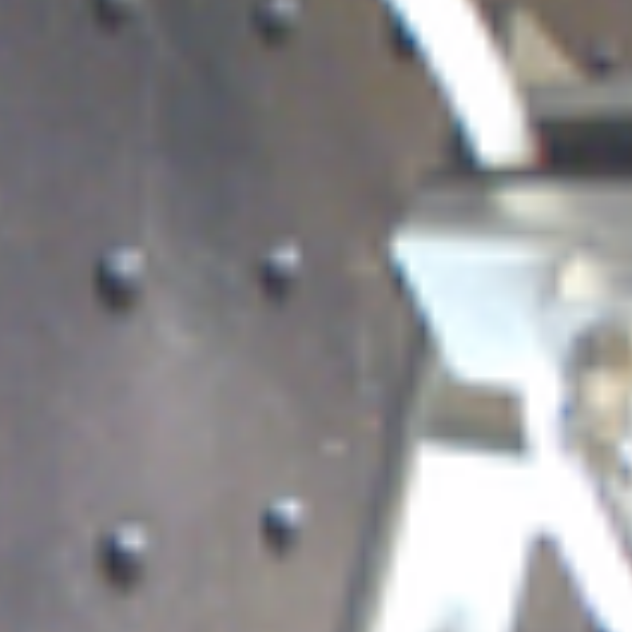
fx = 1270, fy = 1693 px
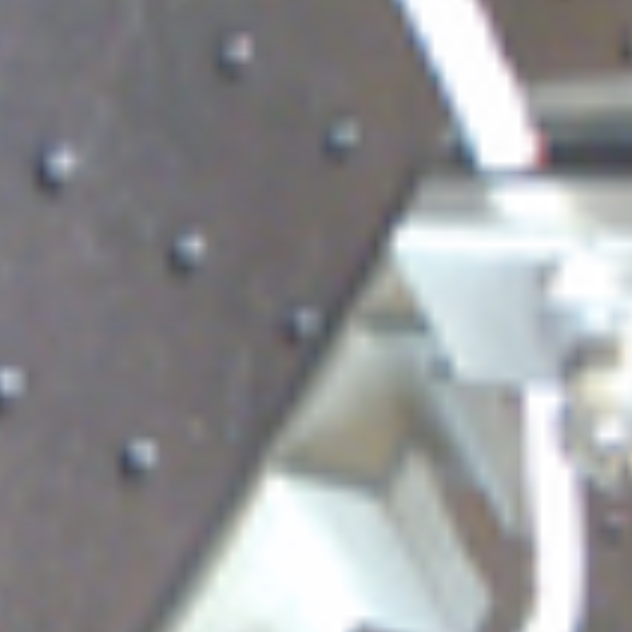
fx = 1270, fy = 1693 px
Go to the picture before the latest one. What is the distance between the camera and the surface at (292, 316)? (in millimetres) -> 167
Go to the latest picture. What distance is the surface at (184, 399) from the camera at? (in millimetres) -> 193
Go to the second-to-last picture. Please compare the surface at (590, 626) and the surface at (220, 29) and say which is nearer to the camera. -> surface at (220, 29)
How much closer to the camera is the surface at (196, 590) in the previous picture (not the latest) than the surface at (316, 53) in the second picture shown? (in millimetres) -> 52
